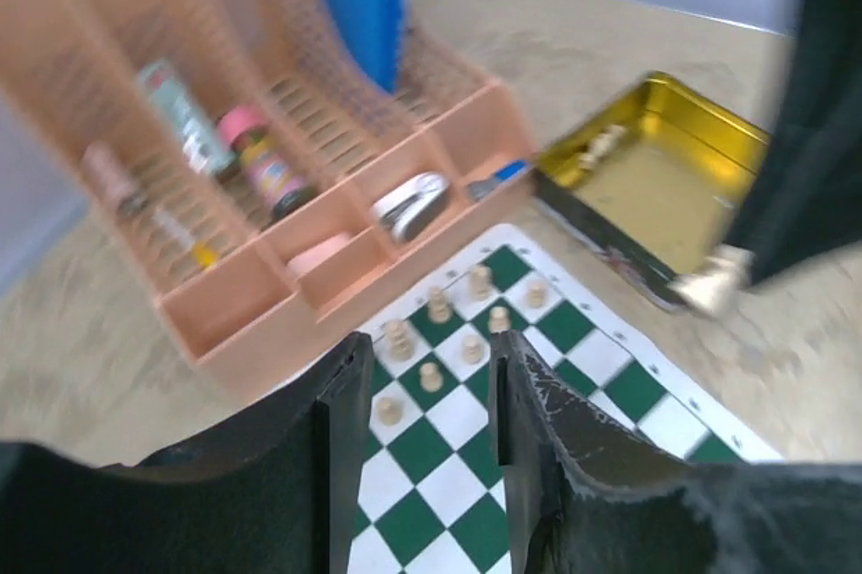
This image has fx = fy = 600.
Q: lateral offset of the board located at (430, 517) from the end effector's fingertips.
0.020 m to the left.
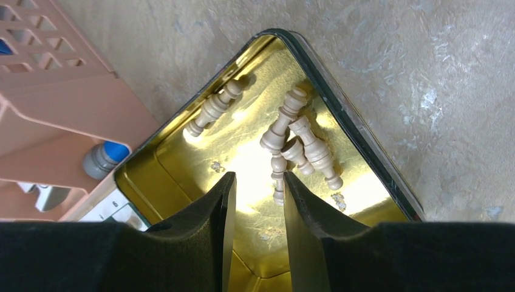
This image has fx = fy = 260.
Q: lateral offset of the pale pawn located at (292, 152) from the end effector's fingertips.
0.023 m to the right.
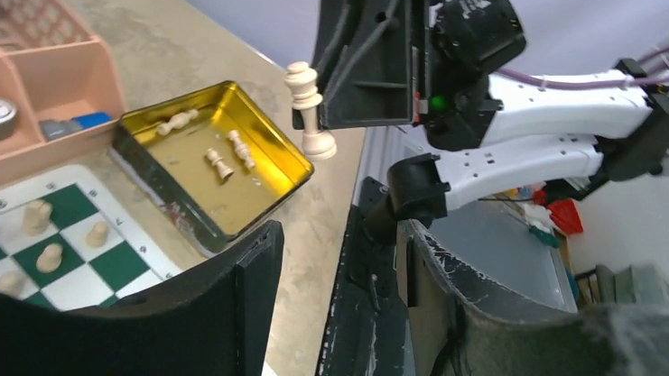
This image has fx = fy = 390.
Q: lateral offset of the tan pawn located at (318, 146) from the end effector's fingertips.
0.015 m to the left.
